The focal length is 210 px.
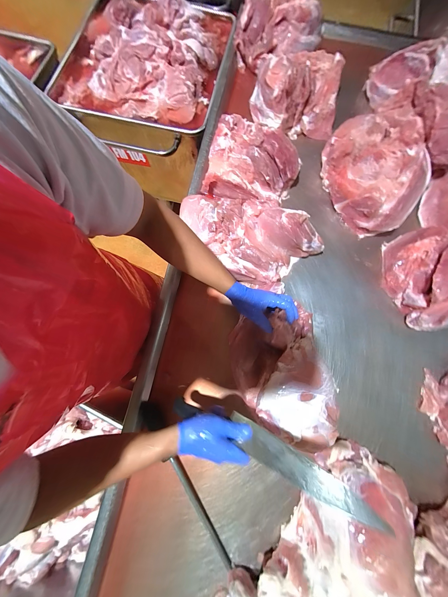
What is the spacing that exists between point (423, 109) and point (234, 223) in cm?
54.0

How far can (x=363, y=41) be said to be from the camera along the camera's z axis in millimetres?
694

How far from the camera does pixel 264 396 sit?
0.417 meters

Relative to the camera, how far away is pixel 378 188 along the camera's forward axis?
1.654 feet

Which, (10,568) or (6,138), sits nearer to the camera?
(6,138)

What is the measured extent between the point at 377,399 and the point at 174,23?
1593 mm

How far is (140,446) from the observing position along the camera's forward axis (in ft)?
1.079

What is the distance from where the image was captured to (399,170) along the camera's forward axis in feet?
1.637

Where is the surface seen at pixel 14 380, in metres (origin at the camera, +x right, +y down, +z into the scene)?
(-0.165, 0.065, 0.162)

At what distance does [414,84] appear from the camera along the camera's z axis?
0.530m

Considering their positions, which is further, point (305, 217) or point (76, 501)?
point (305, 217)

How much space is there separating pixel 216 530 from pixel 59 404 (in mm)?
492

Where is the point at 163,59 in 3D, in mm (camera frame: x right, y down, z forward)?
(-242, -957, 820)

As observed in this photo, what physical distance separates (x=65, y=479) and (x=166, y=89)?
3.990 ft

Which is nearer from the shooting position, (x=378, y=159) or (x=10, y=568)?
(x=378, y=159)

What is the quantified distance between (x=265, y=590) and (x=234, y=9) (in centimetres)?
190.7

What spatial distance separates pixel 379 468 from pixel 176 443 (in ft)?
1.509

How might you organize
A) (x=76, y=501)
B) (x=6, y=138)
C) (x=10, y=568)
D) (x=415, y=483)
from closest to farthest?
(x=6, y=138)
(x=76, y=501)
(x=415, y=483)
(x=10, y=568)

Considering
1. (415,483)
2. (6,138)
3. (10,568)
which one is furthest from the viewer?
(10,568)

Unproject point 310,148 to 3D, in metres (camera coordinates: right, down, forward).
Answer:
(0.263, -0.457, 0.625)

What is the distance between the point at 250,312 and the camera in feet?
1.430

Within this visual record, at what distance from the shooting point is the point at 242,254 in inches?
20.43

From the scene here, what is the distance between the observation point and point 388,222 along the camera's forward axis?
1.720 ft
